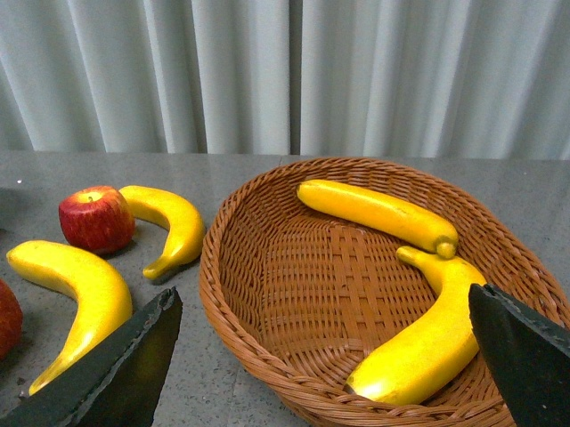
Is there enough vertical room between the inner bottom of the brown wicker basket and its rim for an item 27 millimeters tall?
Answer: yes
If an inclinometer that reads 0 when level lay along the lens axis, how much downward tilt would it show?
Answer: 29 degrees
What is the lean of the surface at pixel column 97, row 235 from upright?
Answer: 6 degrees
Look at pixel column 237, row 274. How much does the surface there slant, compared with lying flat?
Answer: 59 degrees
